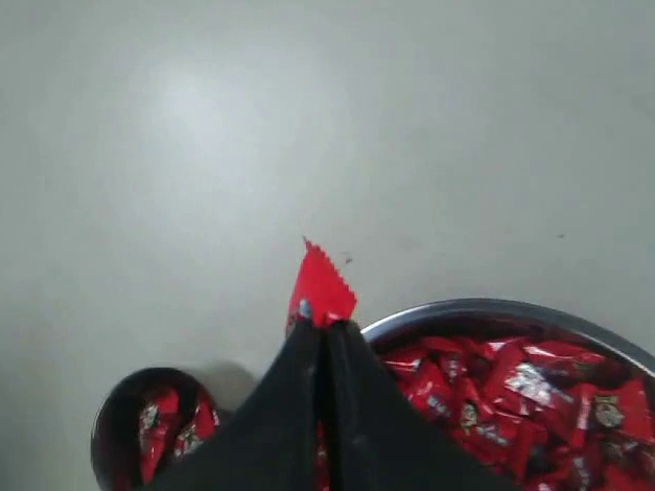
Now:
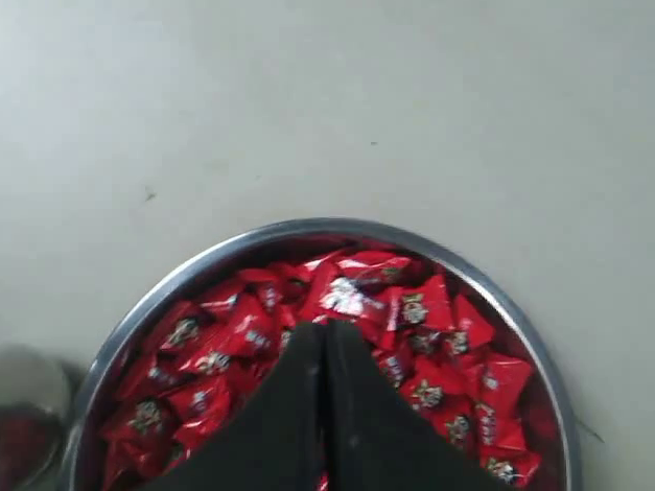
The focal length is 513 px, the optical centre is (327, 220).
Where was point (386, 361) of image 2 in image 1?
[572, 461]
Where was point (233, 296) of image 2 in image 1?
[417, 360]
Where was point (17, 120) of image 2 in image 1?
[256, 187]
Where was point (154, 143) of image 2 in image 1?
[359, 214]
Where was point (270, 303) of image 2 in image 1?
[452, 374]
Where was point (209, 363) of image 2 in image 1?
hidden
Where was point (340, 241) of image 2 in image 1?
[525, 327]
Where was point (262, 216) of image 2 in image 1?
[448, 291]
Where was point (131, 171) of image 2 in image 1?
[336, 237]
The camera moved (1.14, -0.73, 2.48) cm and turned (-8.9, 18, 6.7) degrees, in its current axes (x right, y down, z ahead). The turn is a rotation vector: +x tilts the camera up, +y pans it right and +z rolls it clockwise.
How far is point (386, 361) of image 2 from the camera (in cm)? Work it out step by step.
In image 1: (572, 461)
Lens distortion: small
Without the rotation = (572, 461) rotated by (8.9, -18, -6.7) degrees = (405, 335)
Parallax in y = 335 - 361 = -26 px
Pixels from centre = 335 - 220 = 115 px
Depth = (focal length × move down - pixels from centre × move ahead) / parallax = (513 × (-0.73) - 115 × 2.48) / (-26) = (-374.49 - 285.2) / (-26) = -659.69 / (-26) = 25.4 cm
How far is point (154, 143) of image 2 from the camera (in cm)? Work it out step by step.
In image 1: (359, 214)
Lens distortion: small
Without the rotation = (359, 214) rotated by (8.9, -18, -6.7) degrees = (188, 137)
Parallax in x = 188 - 154 = 34 px
Pixels from centre = 188 - 327 = -139 px
Depth = (focal length × move right - pixels from centre × move ahead) / parallax = (513 × 1.14 - (-139) × 2.48) / 34 = (584.82 - (-344.72)) / 34 = 929.54 / 34 = 27.3 cm
